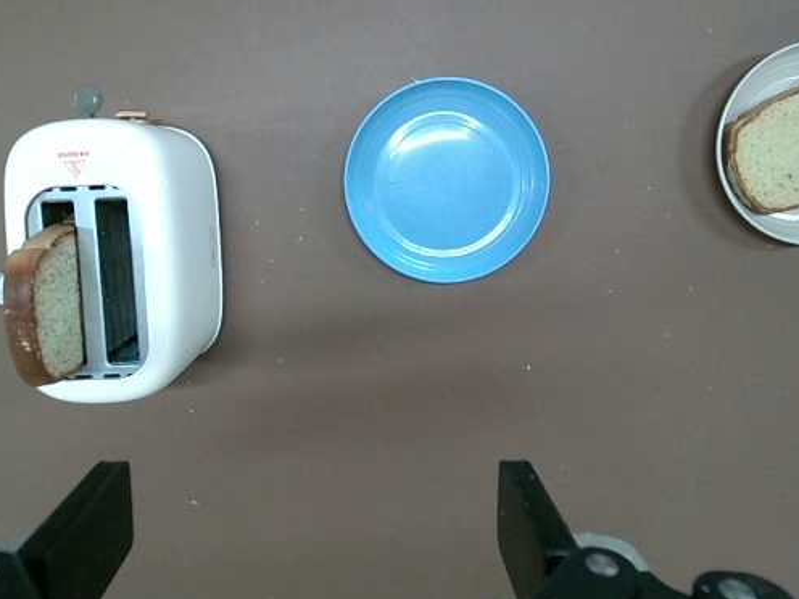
- What's the lateral misalignment of the toaster near (131, 176) relative to the jaws?
- 16.0 cm left
- how far ahead along the gripper direction is the toaster near (131, 176)
- 31.2 cm
- tell me up or down in the wrist image to point at the toaster near (131, 176)
- up
